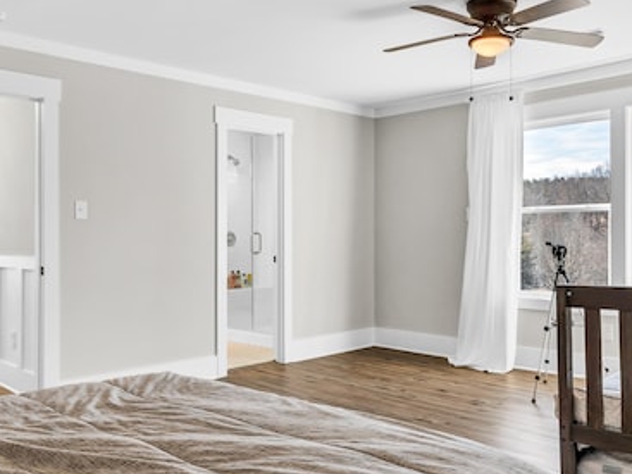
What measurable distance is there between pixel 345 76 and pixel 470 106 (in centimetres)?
120

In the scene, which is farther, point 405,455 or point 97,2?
point 97,2

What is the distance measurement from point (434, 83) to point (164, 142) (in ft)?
7.43

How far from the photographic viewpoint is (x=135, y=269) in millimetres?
4572

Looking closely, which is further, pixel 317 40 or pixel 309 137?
pixel 309 137

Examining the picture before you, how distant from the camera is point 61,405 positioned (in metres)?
1.74

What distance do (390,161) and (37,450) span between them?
5186 mm

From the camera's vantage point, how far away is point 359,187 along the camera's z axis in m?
6.23

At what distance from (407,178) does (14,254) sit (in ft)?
11.4

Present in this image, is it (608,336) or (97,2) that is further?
(608,336)

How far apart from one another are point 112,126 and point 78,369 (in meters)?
1.69

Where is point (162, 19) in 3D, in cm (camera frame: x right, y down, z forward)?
(-90, -128, 372)

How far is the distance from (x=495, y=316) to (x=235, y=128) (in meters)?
2.68

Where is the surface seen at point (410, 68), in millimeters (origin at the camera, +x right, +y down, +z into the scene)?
(725, -1282, 4713)

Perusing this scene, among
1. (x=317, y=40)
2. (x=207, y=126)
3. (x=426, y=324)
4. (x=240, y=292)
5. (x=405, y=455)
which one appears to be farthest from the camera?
(x=240, y=292)

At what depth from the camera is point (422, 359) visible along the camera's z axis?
5654 millimetres

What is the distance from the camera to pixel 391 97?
18.9 ft

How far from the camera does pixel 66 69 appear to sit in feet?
13.9

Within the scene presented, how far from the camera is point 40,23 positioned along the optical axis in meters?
3.79

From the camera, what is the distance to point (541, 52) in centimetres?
435

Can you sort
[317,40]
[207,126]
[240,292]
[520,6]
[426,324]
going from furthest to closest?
[240,292]
[426,324]
[207,126]
[317,40]
[520,6]

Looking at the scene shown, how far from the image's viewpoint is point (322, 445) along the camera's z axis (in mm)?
1380

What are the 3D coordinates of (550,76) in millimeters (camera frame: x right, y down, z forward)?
(1896, -1293, 4955)
